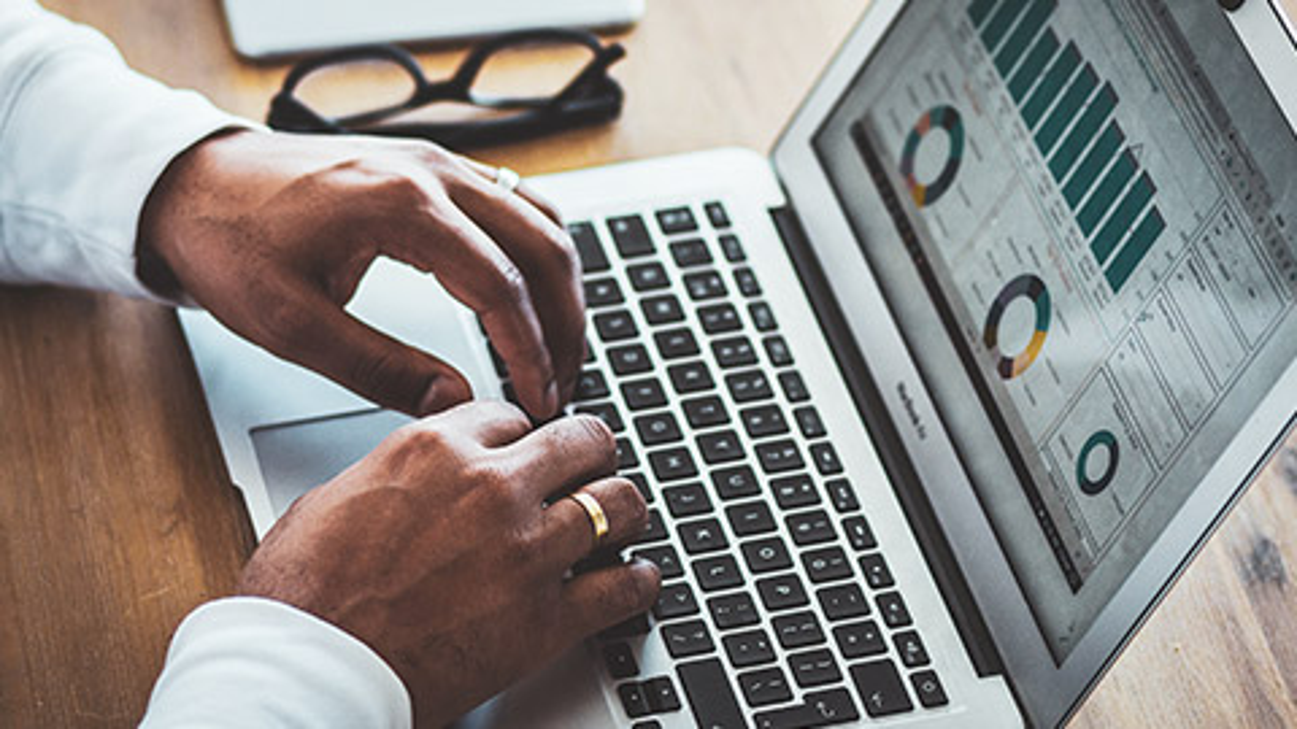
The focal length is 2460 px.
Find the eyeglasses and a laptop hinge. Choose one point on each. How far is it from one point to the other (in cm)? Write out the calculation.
Eyeglasses: at (458, 87), depth: about 97.9 cm
Laptop hinge: at (890, 444), depth: about 89.9 cm
Difference across the image: about 21.5 cm
Depth difference = 97.9 - 89.9 = 8.0 cm
Distance = sqrt(difference across the image^2 + depth difference^2) = sqrt(21.5^2 + 8.0^2) = 22.9 cm
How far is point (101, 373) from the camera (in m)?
0.88
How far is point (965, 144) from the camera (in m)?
0.89
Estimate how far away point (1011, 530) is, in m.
0.85
